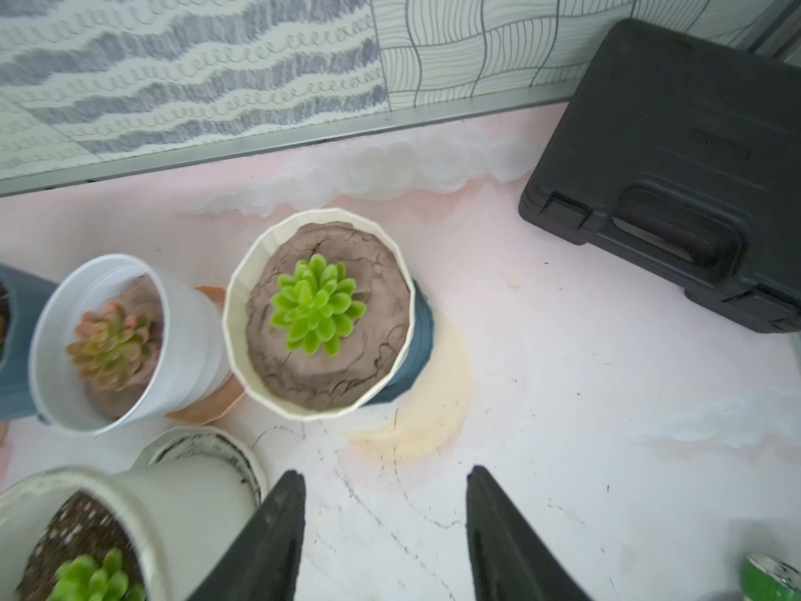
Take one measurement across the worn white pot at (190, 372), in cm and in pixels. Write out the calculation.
Physical span ~ 13.0 cm
Edges: (96, 257), (144, 417)
Span in the image = sqrt((144 - 96)**2 + (417 - 257)**2) = 167 px
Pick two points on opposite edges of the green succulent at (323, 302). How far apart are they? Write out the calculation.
Physical span ~ 5.5 cm
Edges: (287, 329), (355, 280)
Span in the image = sqrt((355 - 287)**2 + (329 - 280)**2) = 84 px
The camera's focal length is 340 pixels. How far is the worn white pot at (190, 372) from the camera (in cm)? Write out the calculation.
Distance = focal length * physical span / span in the image = 340 * 13.0 / 167 = 26.5 cm
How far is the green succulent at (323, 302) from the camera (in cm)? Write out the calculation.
Distance = focal length * physical span / span in the image = 340 * 5.5 / 84 = 22.3 cm
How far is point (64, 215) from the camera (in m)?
0.451
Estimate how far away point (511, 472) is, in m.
0.301
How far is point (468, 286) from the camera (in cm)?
34.3
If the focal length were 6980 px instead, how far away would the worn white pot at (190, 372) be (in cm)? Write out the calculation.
Distance = focal length * physical span / span in the image = 6980 * 13.0 / 167 = 543.4 cm
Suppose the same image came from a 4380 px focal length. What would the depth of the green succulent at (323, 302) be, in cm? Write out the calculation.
Distance = focal length * physical span / span in the image = 4380 * 5.5 / 84 = 286.8 cm
